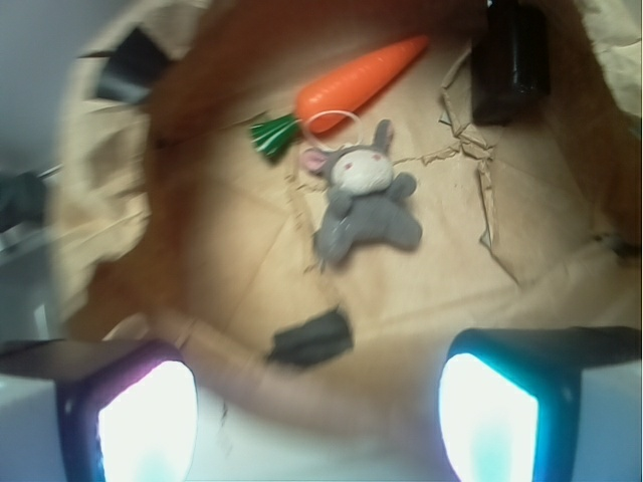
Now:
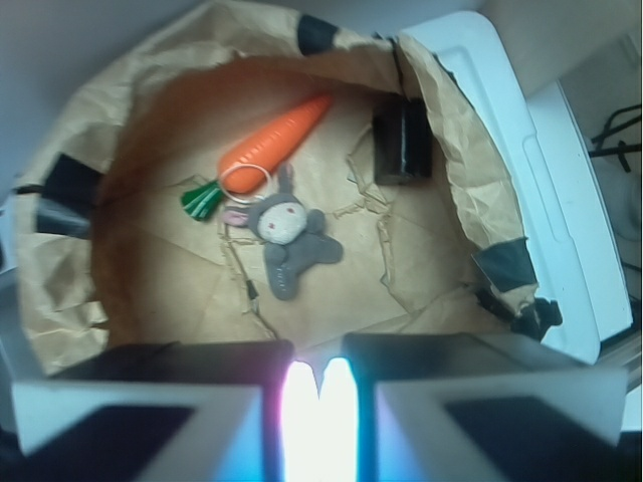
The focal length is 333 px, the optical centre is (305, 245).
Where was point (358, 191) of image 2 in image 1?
[452, 134]
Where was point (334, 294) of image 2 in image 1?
[419, 254]
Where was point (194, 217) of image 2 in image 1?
[262, 154]
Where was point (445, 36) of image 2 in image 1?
out of view
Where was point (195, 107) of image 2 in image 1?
[275, 39]
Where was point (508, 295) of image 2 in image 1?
out of view
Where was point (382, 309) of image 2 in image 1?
[481, 277]
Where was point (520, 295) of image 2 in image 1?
out of view
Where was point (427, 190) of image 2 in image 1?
[538, 133]
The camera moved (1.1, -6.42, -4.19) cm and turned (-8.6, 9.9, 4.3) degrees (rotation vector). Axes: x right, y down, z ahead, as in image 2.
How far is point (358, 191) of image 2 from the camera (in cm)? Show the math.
In image 1: (452, 134)
Lens distortion: small
Without the rotation = (452, 134) rotated by (8.6, -9.9, -4.3) degrees = (384, 75)
Shift in y = 75 - 191 = -116 px
Pixels from centre = 75 - 245 = -170 px
Depth = (focal length · move down - pixels from centre · move ahead) / shift = (333 · (-6.42) - (-170) · (-4.19)) / (-116) = (-2137.86 - 712.3) / (-116) = -2850.16 / (-116) = 24.6 cm
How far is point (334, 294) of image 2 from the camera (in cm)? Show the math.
In image 1: (419, 254)
Lens distortion: small
Without the rotation = (419, 254) rotated by (8.6, -9.9, -4.3) degrees = (357, 198)
Shift in y = 198 - 294 = -96 px
Pixels from centre = 198 - 245 = -47 px
Depth = (focal length · move down - pixels from centre · move ahead) / shift = (333 · (-6.42) - (-47) · (-4.19)) / (-96) = (-2137.86 - 196.93) / (-96) = -2334.79 / (-96) = 24.3 cm
